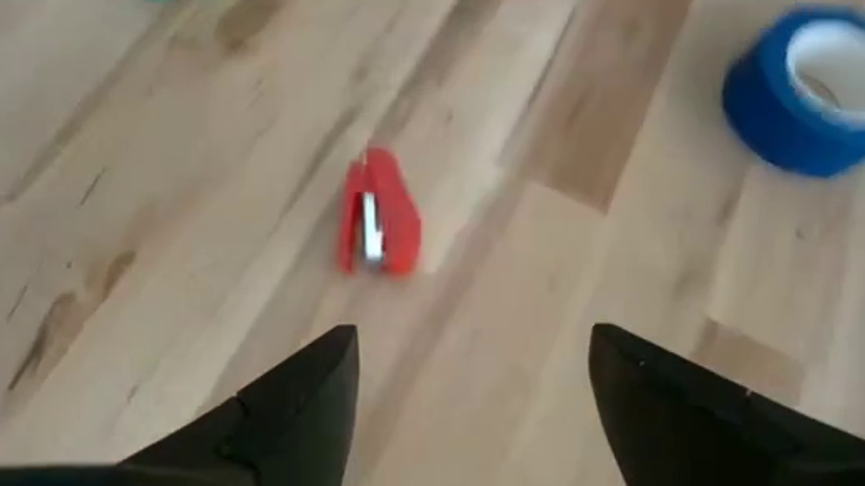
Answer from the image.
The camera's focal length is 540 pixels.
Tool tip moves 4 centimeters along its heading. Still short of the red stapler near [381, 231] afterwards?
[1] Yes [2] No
1
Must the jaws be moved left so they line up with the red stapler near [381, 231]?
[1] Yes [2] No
1
